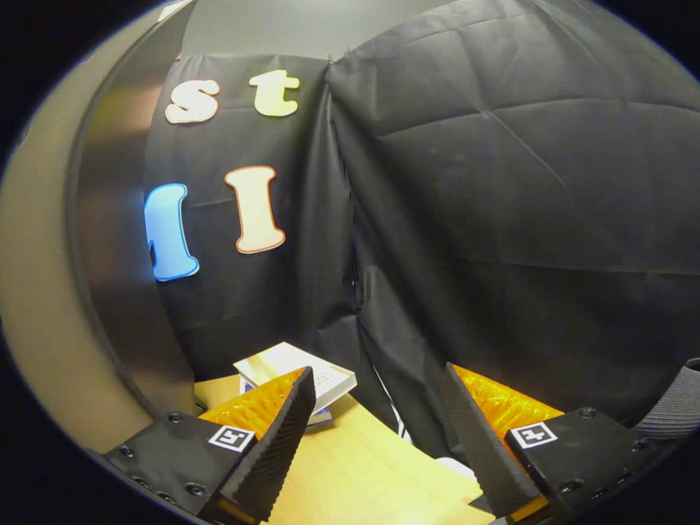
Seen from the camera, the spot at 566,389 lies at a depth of 14.2 in.
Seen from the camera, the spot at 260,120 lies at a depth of 28.6 in.
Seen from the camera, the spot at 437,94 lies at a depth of 18.6 in.
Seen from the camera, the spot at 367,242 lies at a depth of 33.5 in.
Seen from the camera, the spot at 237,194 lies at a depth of 28.2 in.
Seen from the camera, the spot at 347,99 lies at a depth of 28.8 in.
